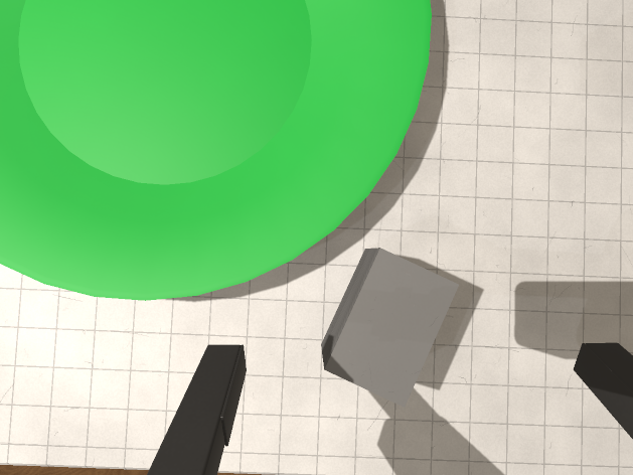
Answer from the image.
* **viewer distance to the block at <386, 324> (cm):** 14
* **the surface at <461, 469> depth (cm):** 17
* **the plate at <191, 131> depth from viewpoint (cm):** 17
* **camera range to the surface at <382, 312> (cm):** 14
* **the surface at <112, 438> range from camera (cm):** 17
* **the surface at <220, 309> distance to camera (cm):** 17
